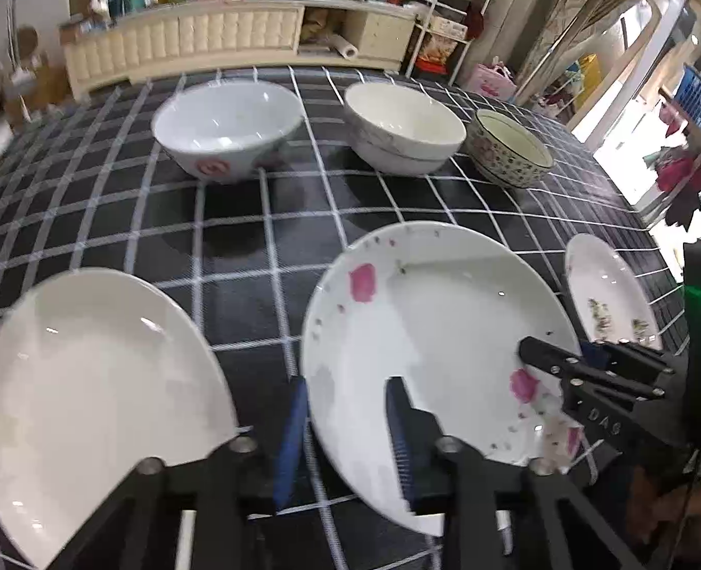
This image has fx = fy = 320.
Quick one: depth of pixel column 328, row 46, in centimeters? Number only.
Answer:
132.4
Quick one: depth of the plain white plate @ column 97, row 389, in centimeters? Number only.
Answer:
12.5
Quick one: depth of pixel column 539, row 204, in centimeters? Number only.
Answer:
32.2
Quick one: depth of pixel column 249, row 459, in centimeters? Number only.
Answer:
6.7
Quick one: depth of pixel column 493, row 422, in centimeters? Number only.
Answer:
16.7
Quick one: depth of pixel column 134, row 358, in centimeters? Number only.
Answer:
13.9
